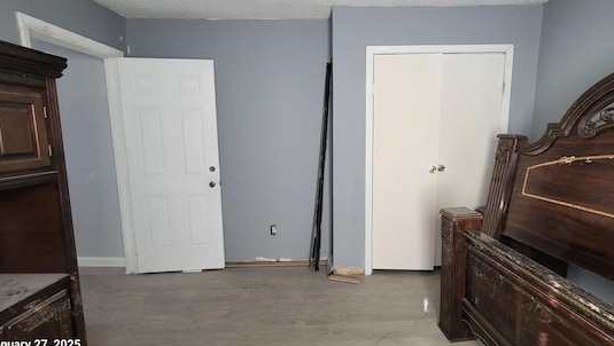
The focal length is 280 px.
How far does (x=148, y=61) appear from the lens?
2.52 metres

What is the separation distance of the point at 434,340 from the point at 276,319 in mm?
1064

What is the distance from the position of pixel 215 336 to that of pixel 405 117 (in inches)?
86.0

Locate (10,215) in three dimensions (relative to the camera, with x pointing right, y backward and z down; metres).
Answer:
(-1.10, -1.16, 0.16)

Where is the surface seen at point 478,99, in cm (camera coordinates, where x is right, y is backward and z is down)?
(149, -235, -64)

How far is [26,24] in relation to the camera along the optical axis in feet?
5.36

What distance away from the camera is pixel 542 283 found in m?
1.08

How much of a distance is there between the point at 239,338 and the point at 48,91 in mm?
1658

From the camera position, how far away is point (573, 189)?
134 cm

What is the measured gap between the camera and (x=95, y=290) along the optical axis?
8.32 ft

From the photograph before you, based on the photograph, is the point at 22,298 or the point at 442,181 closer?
the point at 22,298

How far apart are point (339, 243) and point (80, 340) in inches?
70.5

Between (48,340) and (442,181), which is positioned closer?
(48,340)

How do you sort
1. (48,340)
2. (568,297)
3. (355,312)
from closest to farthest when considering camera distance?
(568,297), (48,340), (355,312)

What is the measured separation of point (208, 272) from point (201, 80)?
1.77 meters

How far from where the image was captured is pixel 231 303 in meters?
2.27

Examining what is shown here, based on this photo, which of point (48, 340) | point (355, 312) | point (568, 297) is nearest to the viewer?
point (568, 297)

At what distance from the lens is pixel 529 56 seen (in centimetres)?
224

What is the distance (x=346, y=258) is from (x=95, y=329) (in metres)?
1.89

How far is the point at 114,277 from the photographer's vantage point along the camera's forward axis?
8.97 ft

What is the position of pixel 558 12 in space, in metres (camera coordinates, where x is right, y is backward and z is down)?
(1.92, -2.01, -1.23)

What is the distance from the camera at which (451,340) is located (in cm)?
174

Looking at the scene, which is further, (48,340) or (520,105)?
(520,105)
